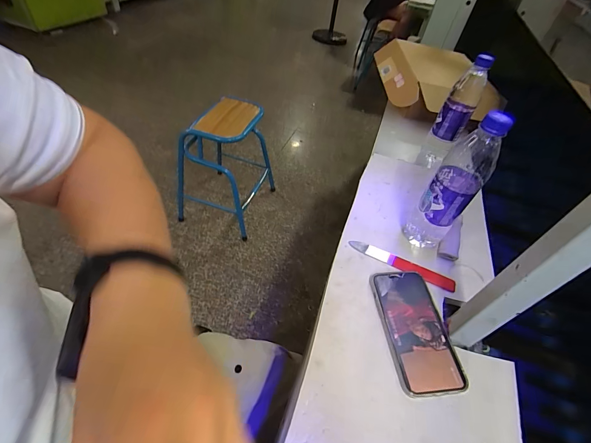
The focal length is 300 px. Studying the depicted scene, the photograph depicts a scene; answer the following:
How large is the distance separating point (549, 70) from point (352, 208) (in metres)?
0.72

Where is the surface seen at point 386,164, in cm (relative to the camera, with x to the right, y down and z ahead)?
(20.2, -12.9, 66.9)

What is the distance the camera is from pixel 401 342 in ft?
1.28

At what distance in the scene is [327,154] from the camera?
190.6cm

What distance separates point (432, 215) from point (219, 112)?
3.649 ft

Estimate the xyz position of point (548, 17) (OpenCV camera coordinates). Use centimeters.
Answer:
(94.6, -76.6, 112.6)

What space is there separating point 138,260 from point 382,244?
386 millimetres

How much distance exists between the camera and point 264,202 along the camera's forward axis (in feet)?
5.12

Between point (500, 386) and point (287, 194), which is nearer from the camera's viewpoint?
point (500, 386)

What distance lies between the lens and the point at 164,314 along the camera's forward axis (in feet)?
0.65

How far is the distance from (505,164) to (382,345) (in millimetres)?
716

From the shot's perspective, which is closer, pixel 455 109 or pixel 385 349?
pixel 385 349

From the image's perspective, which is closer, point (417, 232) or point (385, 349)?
point (385, 349)

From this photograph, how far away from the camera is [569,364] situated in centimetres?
49.3

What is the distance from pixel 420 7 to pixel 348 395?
7.648 ft

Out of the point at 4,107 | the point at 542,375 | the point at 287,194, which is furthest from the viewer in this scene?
the point at 287,194

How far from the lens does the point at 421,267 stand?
1.572 feet

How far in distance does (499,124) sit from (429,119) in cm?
53.9

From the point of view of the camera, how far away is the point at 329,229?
4.729 feet

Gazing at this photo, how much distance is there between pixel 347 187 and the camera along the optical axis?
1606 mm

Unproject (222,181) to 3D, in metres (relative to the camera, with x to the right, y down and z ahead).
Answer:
(-0.400, -0.217, 1.628)

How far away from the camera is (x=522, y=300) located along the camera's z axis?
12.17 inches

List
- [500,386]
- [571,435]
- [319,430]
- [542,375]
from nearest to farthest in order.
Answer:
1. [319,430]
2. [500,386]
3. [571,435]
4. [542,375]
